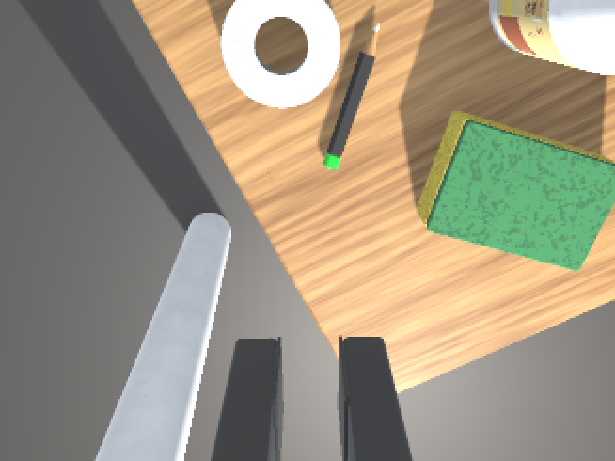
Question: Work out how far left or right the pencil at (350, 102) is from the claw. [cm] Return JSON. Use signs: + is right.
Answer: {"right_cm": 2.8}

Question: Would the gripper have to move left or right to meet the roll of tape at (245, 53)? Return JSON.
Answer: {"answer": "left"}

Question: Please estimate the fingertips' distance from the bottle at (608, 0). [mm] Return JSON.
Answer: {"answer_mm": 225}

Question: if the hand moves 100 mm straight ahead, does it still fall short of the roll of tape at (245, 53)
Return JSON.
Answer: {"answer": true}

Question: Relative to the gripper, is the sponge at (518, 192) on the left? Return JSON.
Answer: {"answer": false}

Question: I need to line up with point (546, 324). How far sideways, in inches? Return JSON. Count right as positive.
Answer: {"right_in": 7.3}

